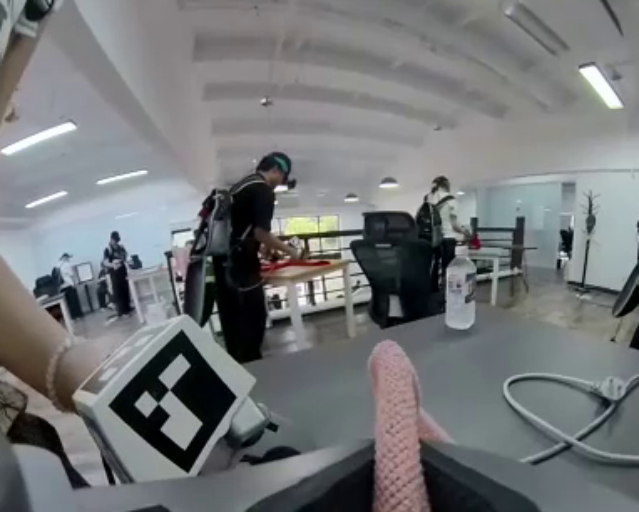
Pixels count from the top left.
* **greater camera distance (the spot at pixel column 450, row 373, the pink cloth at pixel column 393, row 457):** the spot at pixel column 450, row 373
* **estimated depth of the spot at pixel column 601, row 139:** 251.1 centimeters
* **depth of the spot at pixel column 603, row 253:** 264.8 centimeters
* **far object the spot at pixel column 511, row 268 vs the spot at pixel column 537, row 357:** the spot at pixel column 511, row 268
